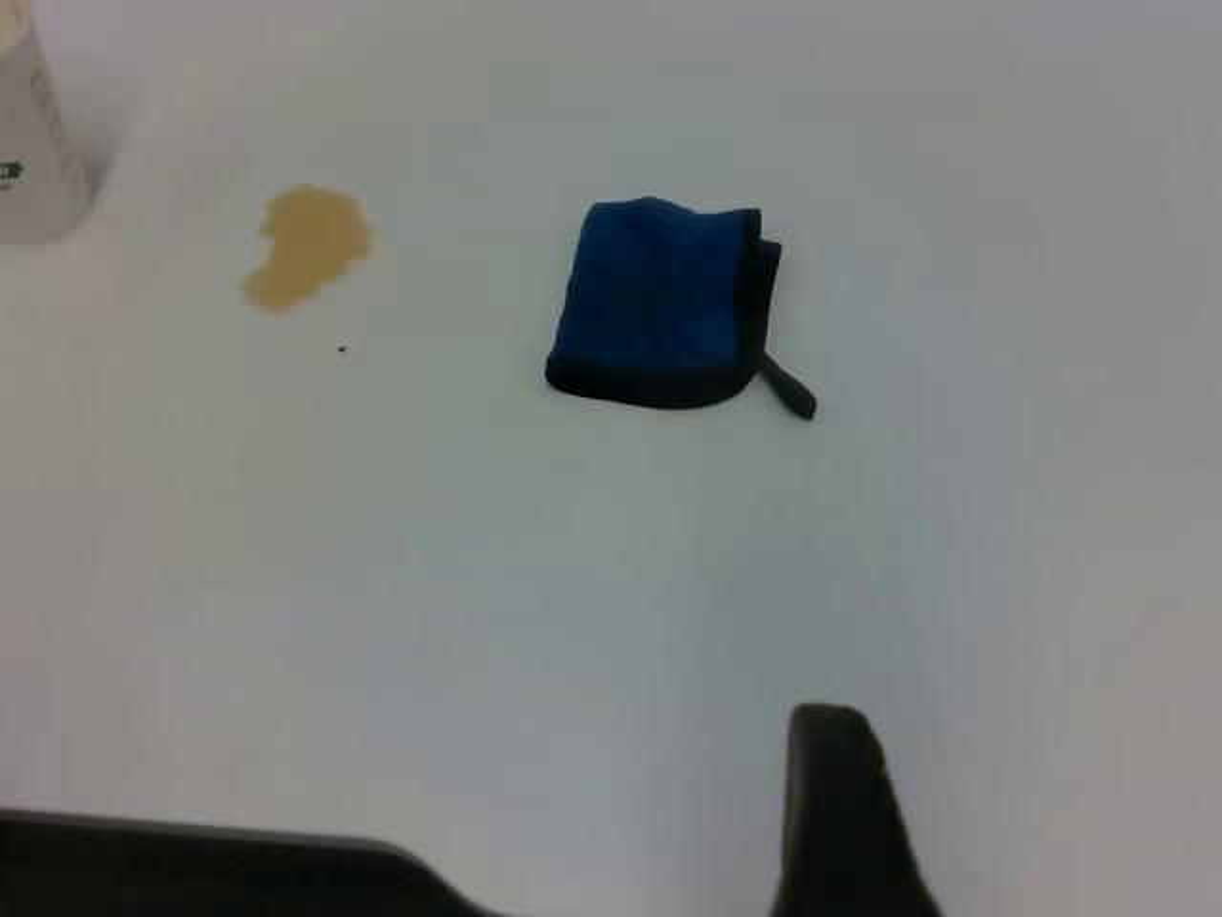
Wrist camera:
Q: I'd like to know the width of the stain at (306,245).
Options: 6.5in | 3.1in
A: 3.1in
Q: need distance the stain at (306,245) to the rag at (659,306)
Options: 16.3in | 7.9in
A: 7.9in
